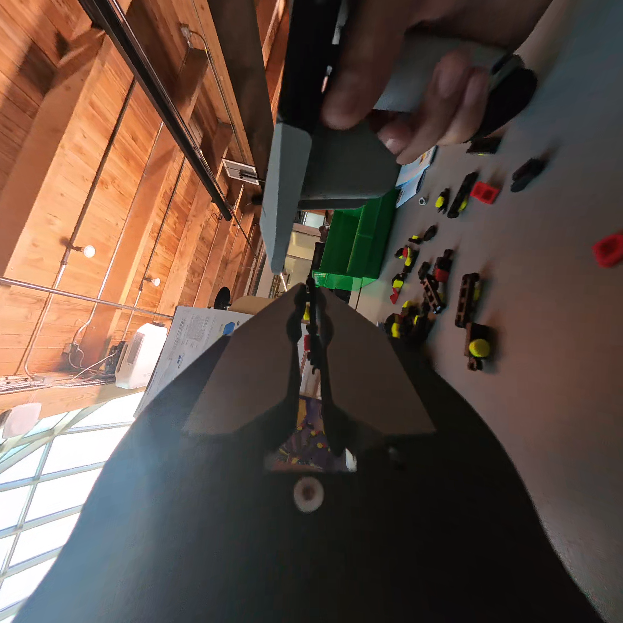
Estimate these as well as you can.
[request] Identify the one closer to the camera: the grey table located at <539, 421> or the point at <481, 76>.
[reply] The grey table located at <539, 421>, it seems.
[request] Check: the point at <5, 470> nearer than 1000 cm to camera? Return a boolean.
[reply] True
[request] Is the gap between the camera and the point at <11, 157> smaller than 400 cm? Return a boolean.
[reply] True
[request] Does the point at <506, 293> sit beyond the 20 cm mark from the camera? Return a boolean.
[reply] False
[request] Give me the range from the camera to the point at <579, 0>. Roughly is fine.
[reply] The depth is 11 cm.
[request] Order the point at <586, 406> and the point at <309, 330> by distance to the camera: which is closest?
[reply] The point at <586, 406>, by the look of it.
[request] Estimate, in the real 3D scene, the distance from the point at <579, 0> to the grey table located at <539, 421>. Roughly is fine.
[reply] roughly 18 cm
